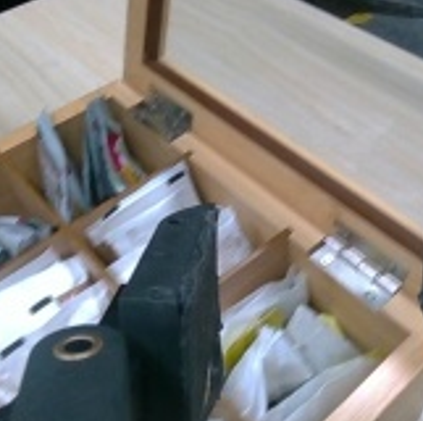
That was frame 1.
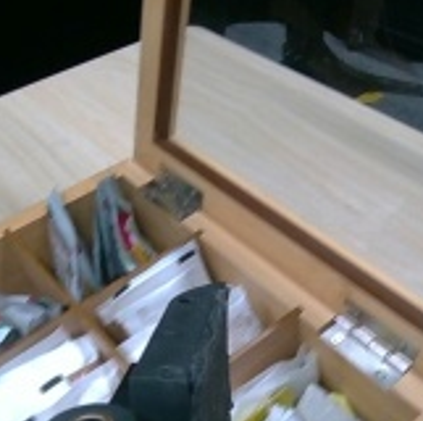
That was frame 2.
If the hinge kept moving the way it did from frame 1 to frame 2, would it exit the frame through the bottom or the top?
the bottom
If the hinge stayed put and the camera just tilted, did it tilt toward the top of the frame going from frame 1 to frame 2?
yes
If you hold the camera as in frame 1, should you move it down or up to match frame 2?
up
